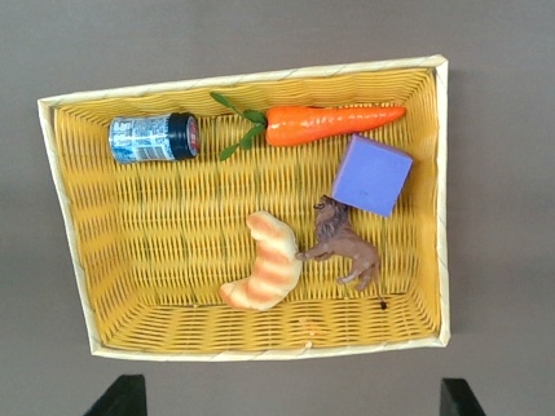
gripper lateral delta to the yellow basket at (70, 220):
25.1 centimetres to the left.
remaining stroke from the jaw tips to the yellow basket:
34.8 centimetres.
